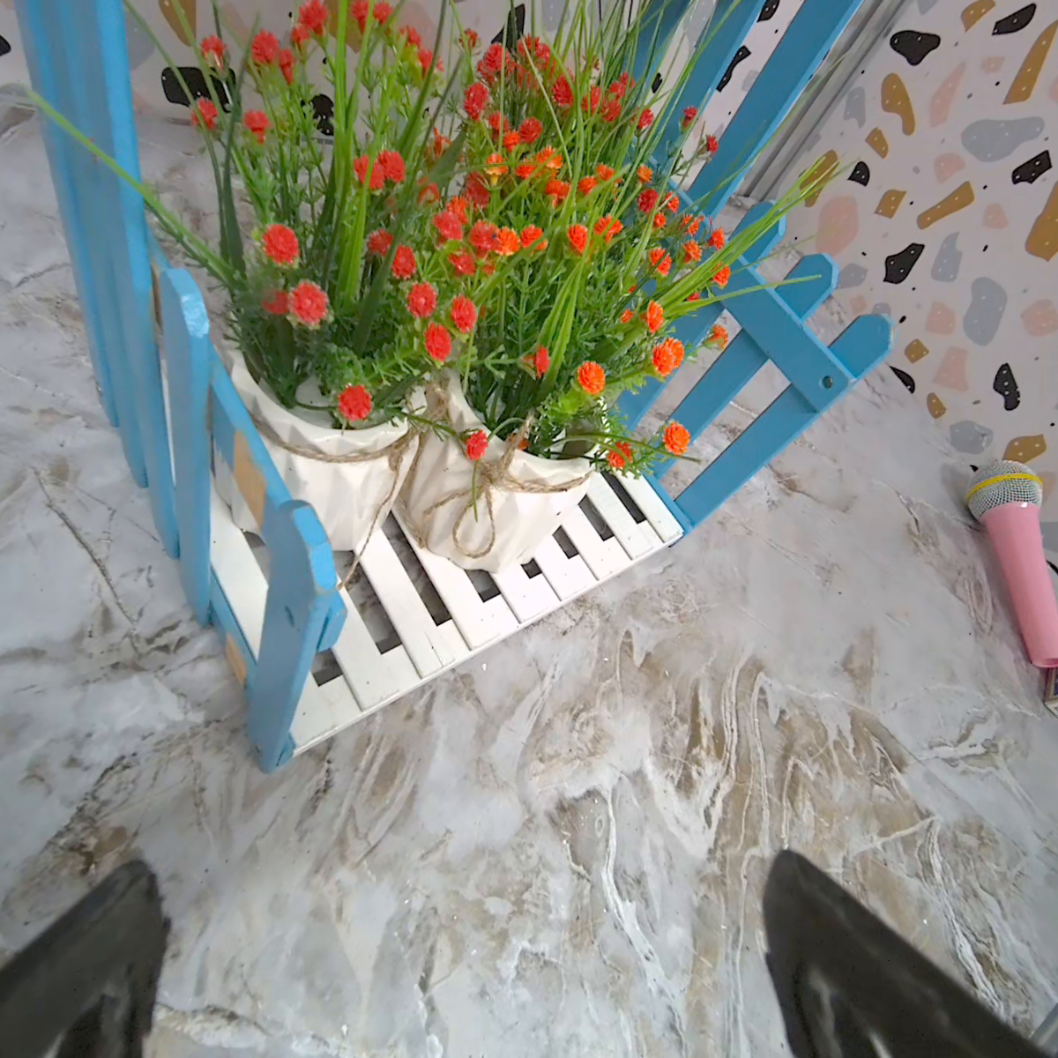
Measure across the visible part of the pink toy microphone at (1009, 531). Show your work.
Actual span: about 16.8 cm
Endpoints: (998, 461), (1031, 662)
Span in the image = sqrt((1031 - 998)^2 + (662 - 461)^2) = 204 px
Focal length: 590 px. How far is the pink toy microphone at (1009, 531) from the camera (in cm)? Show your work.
Distance = focal length * actual span / span in the image = 590 * 16.8 / 204 = 48.6 cm
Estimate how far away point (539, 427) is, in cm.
25.1
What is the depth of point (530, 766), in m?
0.29
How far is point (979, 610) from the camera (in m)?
0.48
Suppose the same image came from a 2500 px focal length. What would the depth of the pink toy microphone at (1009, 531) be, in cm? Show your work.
Distance = focal length * actual span / span in the image = 2500 * 16.8 / 204 = 205.9 cm
